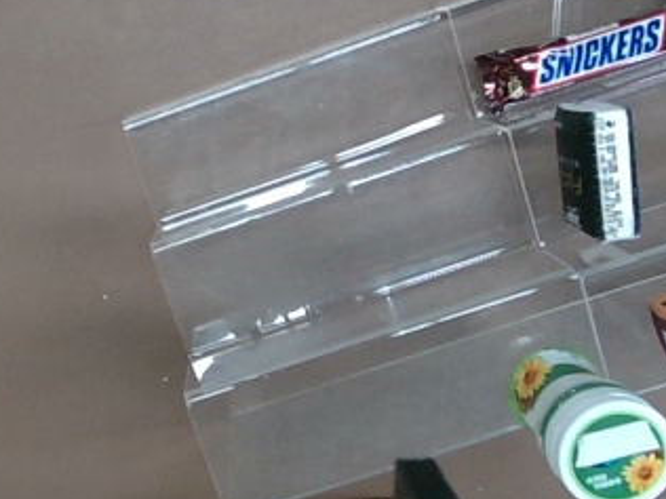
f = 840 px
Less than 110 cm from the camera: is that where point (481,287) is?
Yes
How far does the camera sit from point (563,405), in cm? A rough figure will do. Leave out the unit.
39
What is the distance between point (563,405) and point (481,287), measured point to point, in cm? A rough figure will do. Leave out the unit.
20
